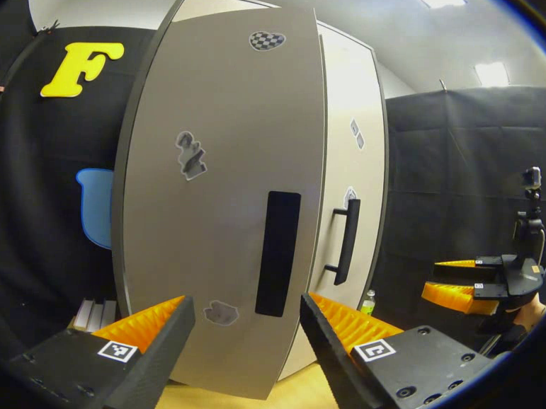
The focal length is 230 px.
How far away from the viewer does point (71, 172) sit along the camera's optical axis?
0.57 m

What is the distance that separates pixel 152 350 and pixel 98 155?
2.778 ft

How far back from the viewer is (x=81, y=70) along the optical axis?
0.49m

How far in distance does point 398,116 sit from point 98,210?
5.285 ft

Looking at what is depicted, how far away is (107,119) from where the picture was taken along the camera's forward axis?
624mm

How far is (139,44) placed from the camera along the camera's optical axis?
2.032 feet

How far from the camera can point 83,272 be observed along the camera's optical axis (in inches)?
24.44

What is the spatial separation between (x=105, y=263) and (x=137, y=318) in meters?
0.84

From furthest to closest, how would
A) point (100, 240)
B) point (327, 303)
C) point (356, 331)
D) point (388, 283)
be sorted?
point (388, 283)
point (100, 240)
point (327, 303)
point (356, 331)

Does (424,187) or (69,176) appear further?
(424,187)

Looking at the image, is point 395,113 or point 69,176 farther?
point 395,113

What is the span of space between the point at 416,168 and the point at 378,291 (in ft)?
2.84

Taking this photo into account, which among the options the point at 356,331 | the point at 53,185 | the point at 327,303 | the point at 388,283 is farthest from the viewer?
the point at 388,283

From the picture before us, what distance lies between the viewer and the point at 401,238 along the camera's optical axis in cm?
116.2

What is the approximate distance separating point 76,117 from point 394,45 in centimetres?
262.5

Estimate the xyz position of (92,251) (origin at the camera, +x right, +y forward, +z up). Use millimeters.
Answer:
(-679, 647, -221)

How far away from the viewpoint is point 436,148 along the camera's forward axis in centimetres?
95.9

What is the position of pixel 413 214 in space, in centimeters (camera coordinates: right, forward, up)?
(80.3, 110.8, -7.7)

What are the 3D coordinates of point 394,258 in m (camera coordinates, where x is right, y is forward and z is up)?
(0.731, 1.187, -0.372)

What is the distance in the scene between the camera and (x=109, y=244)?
0.69 metres

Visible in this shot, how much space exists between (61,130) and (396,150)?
165.6 cm

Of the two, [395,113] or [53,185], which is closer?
[53,185]

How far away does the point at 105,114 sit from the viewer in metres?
0.61
